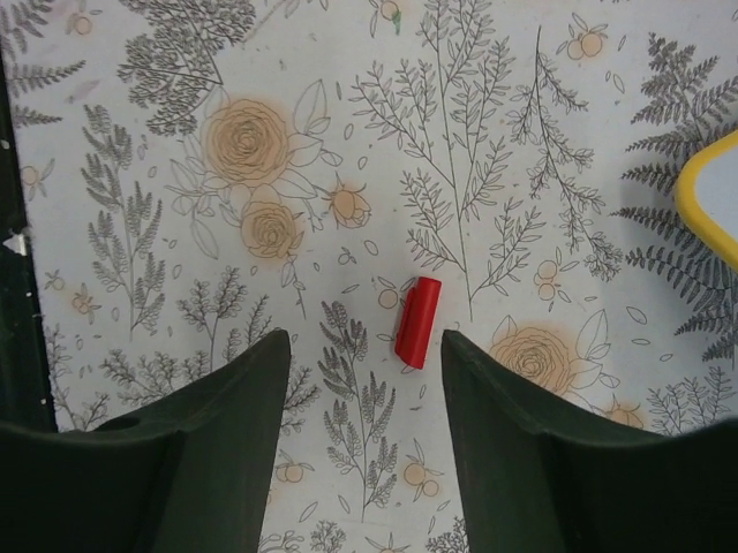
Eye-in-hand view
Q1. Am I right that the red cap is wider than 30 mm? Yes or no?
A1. no

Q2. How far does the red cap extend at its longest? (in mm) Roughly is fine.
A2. 41

